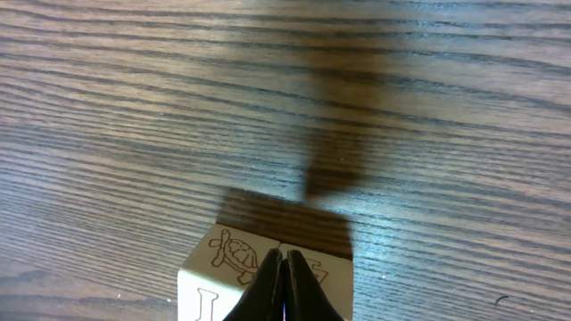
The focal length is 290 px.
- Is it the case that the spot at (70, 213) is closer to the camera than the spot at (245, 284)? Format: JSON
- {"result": false}
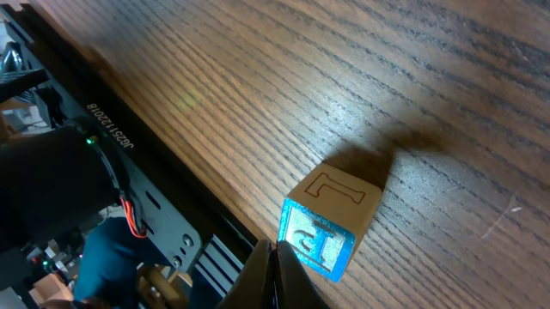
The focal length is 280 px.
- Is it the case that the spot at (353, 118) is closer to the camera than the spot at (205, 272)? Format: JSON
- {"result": true}
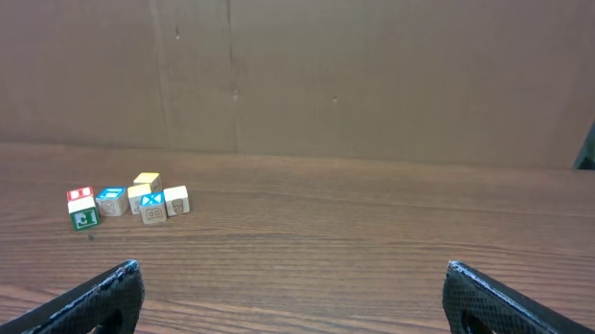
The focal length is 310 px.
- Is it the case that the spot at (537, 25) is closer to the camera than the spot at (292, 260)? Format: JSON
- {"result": false}
